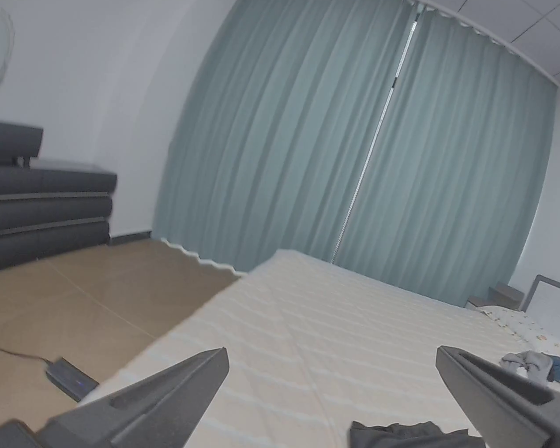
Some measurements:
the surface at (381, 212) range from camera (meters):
1.61
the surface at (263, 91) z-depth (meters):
1.74
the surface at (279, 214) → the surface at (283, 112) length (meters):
0.79
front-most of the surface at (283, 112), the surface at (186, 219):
surface at (283, 112)
